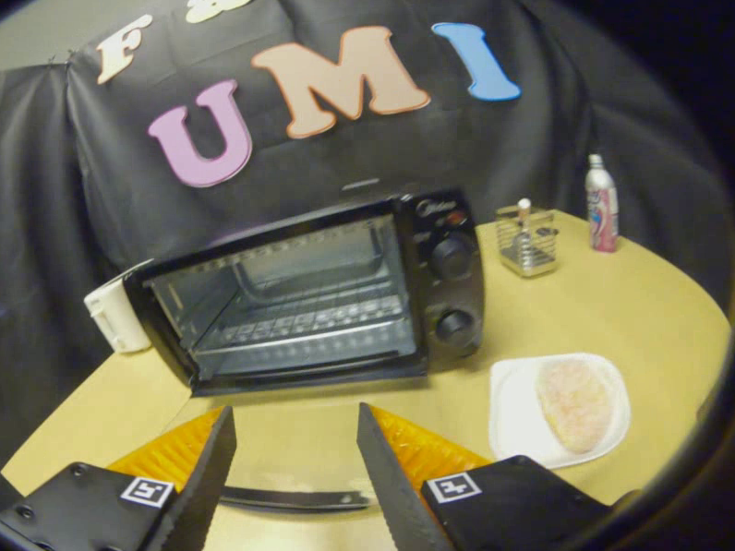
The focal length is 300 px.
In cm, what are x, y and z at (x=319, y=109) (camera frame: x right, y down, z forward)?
(-8.8, -44.8, 60.3)

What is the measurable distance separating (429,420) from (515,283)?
11.82 inches

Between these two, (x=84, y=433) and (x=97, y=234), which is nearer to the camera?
(x=84, y=433)

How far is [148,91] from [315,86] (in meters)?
0.514

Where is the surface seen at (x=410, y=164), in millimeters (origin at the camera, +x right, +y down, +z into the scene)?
(112, -298, 672)

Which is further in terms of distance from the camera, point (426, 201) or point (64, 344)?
point (64, 344)

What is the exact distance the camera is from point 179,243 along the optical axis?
2.466 feet

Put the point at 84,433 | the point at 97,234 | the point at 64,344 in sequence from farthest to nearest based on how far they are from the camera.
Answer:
the point at 97,234 > the point at 64,344 > the point at 84,433

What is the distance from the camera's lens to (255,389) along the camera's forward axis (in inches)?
11.60

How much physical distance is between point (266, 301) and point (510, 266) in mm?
423

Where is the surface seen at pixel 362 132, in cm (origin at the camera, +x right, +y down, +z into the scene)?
(0.6, -38.1, 63.4)

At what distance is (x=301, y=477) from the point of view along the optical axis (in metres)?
0.195

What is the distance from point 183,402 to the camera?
30.7 centimetres

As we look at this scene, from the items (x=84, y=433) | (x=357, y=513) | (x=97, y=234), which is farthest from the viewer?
(x=97, y=234)

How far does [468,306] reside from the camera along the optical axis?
0.262 m

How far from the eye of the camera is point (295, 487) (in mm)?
185

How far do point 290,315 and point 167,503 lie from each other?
36.9 centimetres

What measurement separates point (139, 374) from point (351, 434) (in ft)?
1.316

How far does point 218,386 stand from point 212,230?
0.591m

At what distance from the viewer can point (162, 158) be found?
64.0cm

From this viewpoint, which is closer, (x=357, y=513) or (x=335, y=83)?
(x=357, y=513)

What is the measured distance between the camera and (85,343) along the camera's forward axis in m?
0.581

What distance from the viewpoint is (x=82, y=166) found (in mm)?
601
